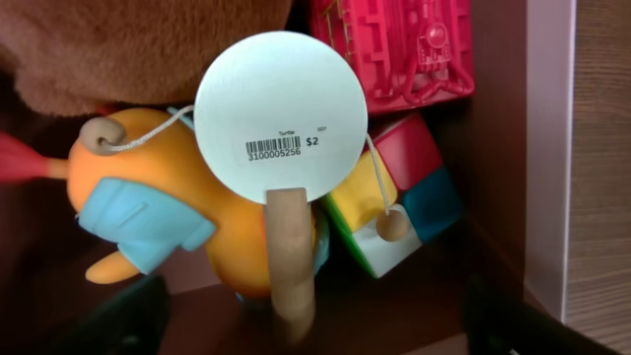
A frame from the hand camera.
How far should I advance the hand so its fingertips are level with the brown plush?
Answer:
About 0.014m.
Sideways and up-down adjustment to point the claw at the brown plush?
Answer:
Left 0.054m / up 0.065m.
